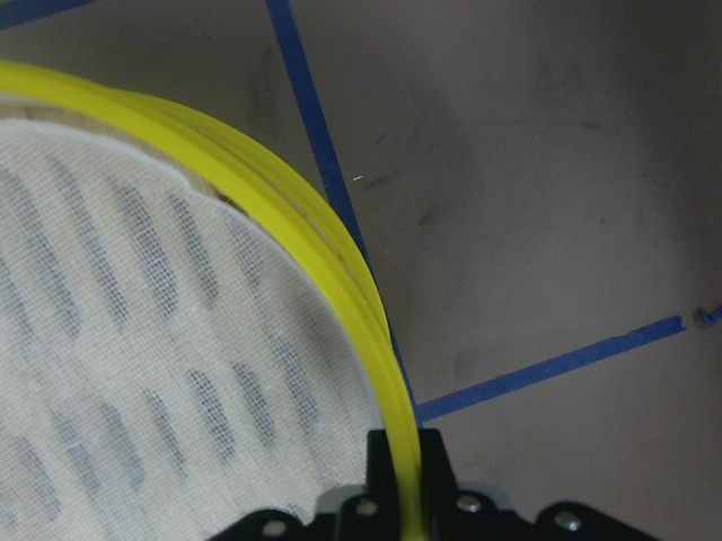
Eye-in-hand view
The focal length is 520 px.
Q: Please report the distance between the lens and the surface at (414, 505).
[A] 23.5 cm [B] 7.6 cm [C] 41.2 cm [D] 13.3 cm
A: [D] 13.3 cm
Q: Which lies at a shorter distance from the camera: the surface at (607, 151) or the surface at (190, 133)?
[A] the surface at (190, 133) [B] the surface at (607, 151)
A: [A] the surface at (190, 133)
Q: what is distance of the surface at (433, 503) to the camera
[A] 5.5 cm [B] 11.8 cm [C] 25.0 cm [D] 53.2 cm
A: [B] 11.8 cm
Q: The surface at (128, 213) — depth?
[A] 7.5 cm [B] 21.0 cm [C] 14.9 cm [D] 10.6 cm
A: [C] 14.9 cm
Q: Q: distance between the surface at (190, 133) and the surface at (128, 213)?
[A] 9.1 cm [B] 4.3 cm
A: [B] 4.3 cm
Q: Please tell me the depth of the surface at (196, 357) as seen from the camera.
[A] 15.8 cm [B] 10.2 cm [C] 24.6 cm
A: [A] 15.8 cm
